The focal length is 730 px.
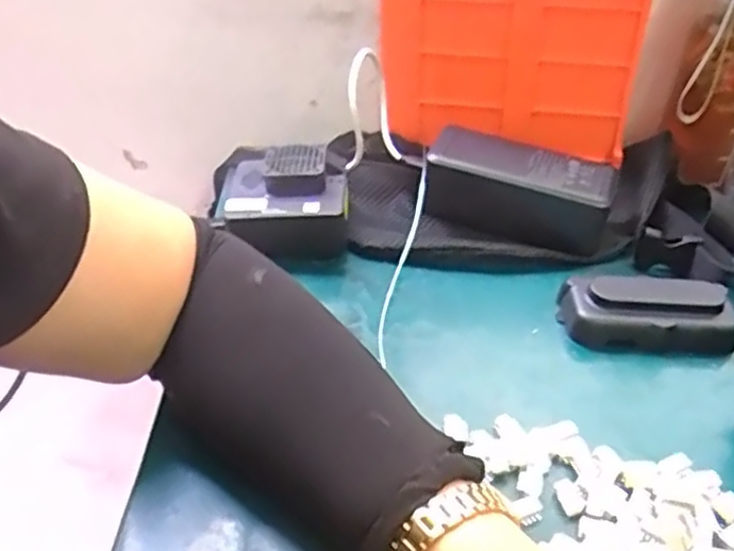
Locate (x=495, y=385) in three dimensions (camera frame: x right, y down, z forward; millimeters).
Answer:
(72, 62, 404)

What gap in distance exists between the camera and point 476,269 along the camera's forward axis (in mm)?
500

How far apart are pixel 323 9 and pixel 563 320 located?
0.290 meters

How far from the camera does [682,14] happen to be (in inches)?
21.50

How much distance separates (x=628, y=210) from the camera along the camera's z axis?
21.34 inches

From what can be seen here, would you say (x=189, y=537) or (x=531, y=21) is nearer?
(x=189, y=537)

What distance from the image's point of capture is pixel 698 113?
517mm

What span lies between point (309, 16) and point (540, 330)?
29.1 centimetres

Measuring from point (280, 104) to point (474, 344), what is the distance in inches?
10.53

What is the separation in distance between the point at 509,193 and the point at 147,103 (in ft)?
0.973

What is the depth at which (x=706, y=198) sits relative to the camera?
519mm

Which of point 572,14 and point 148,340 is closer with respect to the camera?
point 148,340

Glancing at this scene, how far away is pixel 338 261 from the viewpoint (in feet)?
1.628

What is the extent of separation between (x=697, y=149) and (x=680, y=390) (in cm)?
23.0

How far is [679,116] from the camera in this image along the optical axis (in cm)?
54.5

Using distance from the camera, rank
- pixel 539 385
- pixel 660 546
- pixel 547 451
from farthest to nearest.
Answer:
1. pixel 539 385
2. pixel 547 451
3. pixel 660 546

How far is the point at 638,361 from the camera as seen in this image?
43.2cm

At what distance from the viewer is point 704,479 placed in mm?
357

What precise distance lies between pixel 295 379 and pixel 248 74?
325 mm

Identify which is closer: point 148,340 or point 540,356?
point 148,340

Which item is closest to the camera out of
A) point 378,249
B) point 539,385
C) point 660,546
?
point 660,546

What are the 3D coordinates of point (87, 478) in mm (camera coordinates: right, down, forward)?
(-345, 251, 930)

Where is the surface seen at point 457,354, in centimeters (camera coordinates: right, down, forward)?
(5.4, 4.7, 42.8)
